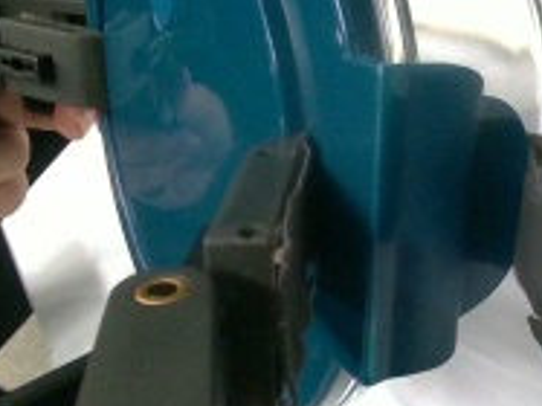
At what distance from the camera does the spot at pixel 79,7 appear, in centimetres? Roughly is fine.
I'd say 24 cm.
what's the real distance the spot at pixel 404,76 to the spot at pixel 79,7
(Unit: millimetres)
Roughly 192 mm in a straight line.
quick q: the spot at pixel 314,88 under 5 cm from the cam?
no
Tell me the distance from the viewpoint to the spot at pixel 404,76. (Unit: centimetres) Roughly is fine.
Looks like 8 cm.
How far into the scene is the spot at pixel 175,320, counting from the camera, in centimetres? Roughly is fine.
Roughly 6 cm.
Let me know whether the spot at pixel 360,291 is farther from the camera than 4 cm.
yes
